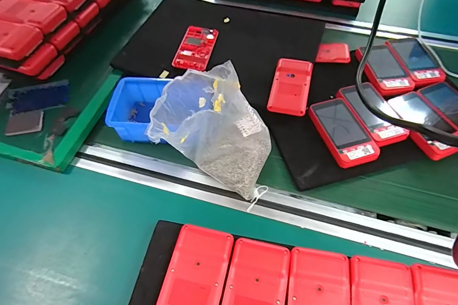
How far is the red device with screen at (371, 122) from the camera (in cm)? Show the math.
Opposite edges: (350, 86), (398, 142)
Physical span ~ 11.9 cm
Span in the image = sqrt((398 - 350)**2 + (142 - 86)**2) = 74 px
Focal length ~ 280 px
Depth = focal length * physical span / span in the image = 280 * 11.9 / 74 = 45.0 cm
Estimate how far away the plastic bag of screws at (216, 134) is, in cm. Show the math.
Opposite edges: (150, 113), (268, 189)
Physical span ~ 18.5 cm
Span in the image = sqrt((268 - 150)**2 + (189 - 113)**2) = 140 px
Depth = focal length * physical span / span in the image = 280 * 18.5 / 140 = 37.0 cm
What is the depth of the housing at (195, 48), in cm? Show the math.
Opposite edges: (201, 27), (186, 69)
Physical span ~ 8.6 cm
Span in the image = sqrt((201 - 186)**2 + (69 - 27)**2) = 45 px
Depth = focal length * physical span / span in the image = 280 * 8.6 / 45 = 53.5 cm
